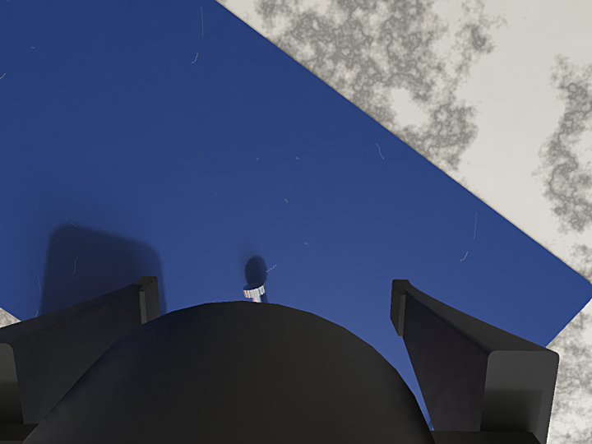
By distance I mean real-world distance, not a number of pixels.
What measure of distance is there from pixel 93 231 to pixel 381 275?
190mm

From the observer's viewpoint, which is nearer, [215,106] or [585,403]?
[215,106]

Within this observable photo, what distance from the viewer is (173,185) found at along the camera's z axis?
0.879 ft

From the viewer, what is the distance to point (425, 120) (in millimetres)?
252

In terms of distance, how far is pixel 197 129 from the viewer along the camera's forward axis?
26.0cm

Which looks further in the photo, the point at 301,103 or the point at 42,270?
the point at 42,270

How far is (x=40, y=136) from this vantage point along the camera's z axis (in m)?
0.267

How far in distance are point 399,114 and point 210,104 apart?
114mm

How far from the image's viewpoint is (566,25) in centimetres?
23.7

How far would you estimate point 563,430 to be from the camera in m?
0.287

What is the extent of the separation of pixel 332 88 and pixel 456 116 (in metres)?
0.075

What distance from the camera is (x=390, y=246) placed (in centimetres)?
26.7

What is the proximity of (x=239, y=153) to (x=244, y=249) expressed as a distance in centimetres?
6.2

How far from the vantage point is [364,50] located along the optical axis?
246mm

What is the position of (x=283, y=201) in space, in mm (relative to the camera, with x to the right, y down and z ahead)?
(-8, -13, 266)

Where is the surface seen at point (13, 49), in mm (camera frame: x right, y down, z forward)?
(-172, -105, 257)
